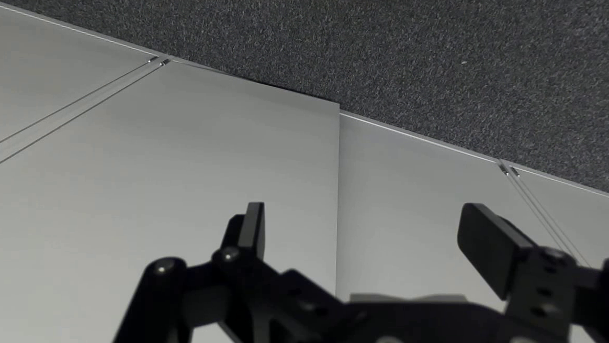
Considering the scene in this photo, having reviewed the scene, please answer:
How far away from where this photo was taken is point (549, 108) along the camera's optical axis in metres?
1.31

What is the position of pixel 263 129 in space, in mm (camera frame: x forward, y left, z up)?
(1015, 116, 119)

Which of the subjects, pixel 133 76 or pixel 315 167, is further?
pixel 133 76

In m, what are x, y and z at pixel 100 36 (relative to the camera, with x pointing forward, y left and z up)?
(1.274, 0.741, 0.489)

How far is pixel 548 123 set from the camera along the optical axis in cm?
133.7

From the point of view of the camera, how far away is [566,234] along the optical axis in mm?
1059

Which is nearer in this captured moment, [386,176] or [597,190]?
[386,176]

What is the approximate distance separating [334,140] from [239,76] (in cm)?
49.9

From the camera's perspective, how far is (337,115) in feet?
4.15

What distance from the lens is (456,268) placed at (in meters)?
0.78

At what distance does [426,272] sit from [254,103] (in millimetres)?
721

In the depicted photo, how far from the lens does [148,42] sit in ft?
4.24

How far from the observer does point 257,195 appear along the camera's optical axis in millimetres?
743

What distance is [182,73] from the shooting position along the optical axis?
3.979ft

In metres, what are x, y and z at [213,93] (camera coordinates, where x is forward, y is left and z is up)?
(1.140, 0.294, 0.249)

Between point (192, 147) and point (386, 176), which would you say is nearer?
point (192, 147)

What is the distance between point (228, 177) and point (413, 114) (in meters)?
0.84

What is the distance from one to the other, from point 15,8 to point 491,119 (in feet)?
5.83

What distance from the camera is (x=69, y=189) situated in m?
0.61

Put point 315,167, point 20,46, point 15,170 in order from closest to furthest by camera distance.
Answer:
point 15,170
point 315,167
point 20,46

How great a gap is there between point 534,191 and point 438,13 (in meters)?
0.68

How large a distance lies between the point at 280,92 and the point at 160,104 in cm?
47.1

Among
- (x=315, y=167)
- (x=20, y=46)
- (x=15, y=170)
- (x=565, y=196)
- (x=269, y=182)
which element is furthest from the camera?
(x=565, y=196)
